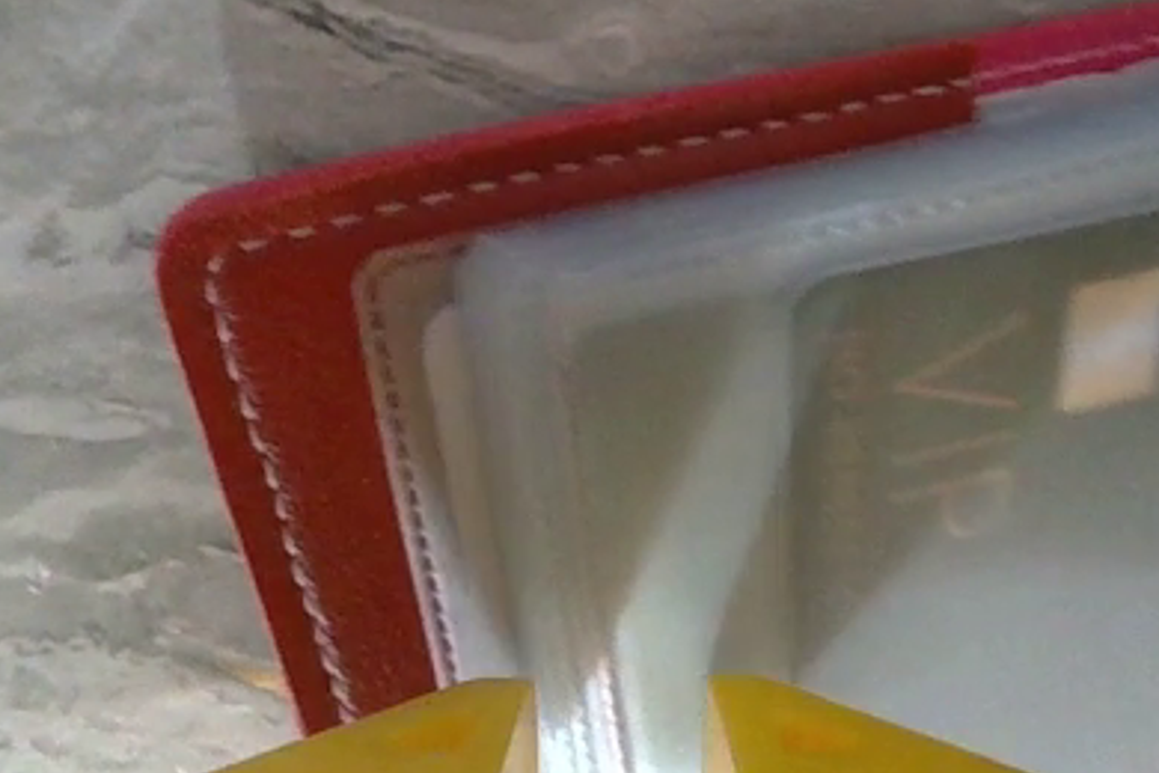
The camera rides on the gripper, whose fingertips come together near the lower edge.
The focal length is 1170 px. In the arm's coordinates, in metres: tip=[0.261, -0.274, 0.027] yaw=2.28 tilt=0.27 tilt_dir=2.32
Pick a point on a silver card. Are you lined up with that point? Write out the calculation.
Silver card: pixel (976, 483)
Where the gripper would land: (619, 741)
Gap right in the picture ≈ 0.028 m
Gap up in the picture ≈ 0.021 m
Picture right, in the arm's axes = (cos(yaw), sin(yaw)) = (cos(2.28), sin(2.28)) = (-0.651, 0.759)
Picture up, in the arm's axes = (-sin(yaw), cos(yaw)) = (-0.759, -0.651)
Move = gap right · picture right + gap up · picture up = 0.028 · (-0.651, 0.759) + 0.021 · (-0.759, -0.651) = (-0.034, 0.008) m
Target = tip + move = (0.261, -0.274) + (-0.034, 0.008) = (0.227, -0.266) m
Length of the move = √((-0.034)² + 0.008²) = 0.035 m
Lined up (within 0.02 m)? 0.035 ≥ 0.02, so no
